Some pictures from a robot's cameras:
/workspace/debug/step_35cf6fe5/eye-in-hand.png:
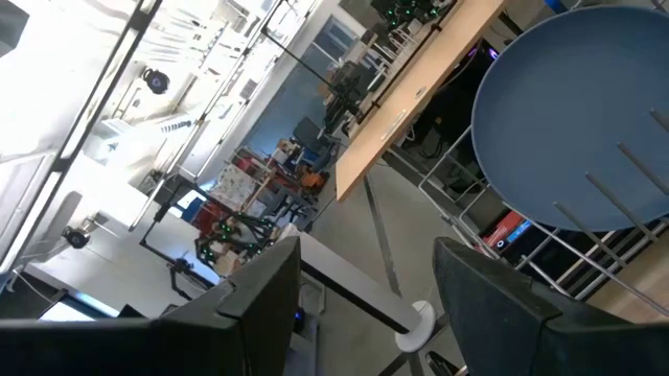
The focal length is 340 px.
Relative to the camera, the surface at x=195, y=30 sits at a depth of 13 ft.
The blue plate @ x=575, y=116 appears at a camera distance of 1 ft.
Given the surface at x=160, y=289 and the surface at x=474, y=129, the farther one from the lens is the surface at x=160, y=289.
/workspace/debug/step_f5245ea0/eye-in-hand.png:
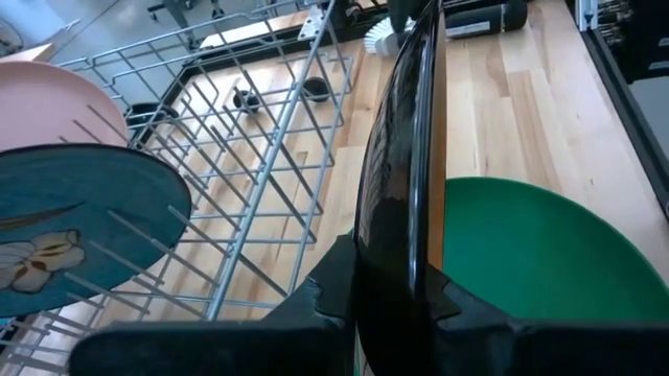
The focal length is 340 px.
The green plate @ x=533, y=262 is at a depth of 1 ft.
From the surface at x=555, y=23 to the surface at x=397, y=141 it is 2 ft.
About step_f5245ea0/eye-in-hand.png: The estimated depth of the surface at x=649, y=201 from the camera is 1 ft.
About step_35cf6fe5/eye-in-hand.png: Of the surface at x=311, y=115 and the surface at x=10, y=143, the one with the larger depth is the surface at x=311, y=115.
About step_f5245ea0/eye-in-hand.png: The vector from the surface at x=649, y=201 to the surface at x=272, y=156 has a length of 1 ft.
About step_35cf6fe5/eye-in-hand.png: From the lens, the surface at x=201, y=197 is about 13 ft away.
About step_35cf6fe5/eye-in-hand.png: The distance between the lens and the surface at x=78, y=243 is 13 ft.
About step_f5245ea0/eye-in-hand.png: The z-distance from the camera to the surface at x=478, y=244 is 1 ft.
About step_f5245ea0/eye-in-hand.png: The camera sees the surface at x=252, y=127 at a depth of 2 ft.
